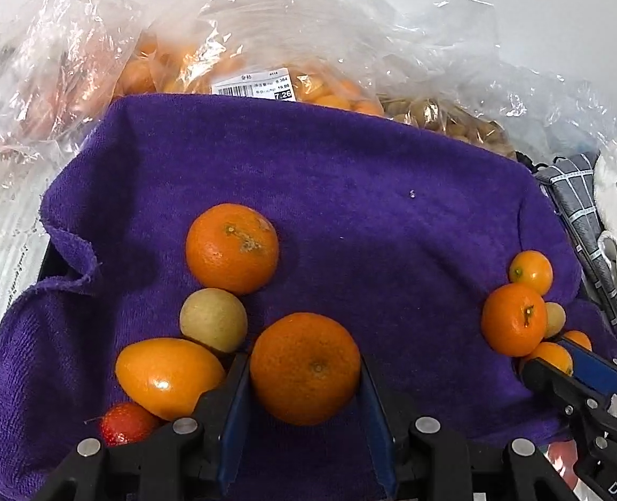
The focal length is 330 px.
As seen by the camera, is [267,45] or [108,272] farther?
[267,45]

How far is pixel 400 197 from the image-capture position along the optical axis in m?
0.215

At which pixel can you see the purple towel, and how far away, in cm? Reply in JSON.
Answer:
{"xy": [335, 188], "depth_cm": 20.4}

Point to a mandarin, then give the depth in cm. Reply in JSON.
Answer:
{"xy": [303, 368], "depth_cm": 9.7}

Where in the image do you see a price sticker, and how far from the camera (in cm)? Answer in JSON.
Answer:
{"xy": [254, 86], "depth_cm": 21.1}

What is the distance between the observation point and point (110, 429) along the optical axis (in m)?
0.085

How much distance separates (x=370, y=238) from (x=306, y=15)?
180 millimetres

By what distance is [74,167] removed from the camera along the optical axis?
12.6 centimetres

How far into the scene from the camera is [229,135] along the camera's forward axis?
0.617 feet

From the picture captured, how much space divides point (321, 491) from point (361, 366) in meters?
0.058

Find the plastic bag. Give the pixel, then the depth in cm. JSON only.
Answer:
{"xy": [284, 16], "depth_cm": 20.1}

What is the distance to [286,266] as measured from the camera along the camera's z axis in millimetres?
162

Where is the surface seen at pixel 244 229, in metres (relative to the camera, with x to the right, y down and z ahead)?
(-0.026, -0.009, 0.133)

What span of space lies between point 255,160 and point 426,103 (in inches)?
6.42

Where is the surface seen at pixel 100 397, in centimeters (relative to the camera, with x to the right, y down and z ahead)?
(-8.6, 5.8, 10.5)

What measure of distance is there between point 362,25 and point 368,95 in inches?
2.45

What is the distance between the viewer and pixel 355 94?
241mm

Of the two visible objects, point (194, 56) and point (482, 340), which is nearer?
point (482, 340)

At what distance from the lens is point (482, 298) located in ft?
0.604

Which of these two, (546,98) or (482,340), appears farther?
(546,98)

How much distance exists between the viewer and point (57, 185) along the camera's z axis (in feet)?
0.388
